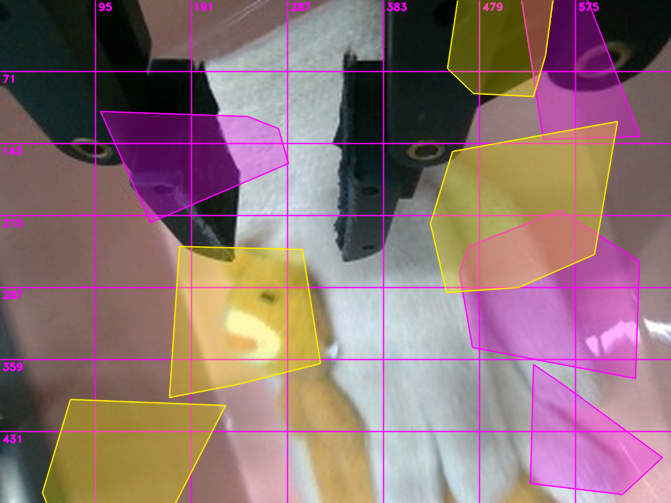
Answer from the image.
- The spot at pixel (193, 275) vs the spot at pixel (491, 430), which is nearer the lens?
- the spot at pixel (491, 430)
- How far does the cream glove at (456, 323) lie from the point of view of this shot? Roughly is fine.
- about 127 mm
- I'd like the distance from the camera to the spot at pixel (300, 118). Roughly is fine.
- about 132 mm
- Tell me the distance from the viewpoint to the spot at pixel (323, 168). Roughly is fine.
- about 132 mm
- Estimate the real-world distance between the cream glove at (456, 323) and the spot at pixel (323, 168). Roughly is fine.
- about 58 mm
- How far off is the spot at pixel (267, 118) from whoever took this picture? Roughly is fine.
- about 137 mm
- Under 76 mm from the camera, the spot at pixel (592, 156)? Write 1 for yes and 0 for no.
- 0
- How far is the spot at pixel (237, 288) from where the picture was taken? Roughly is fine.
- about 146 mm
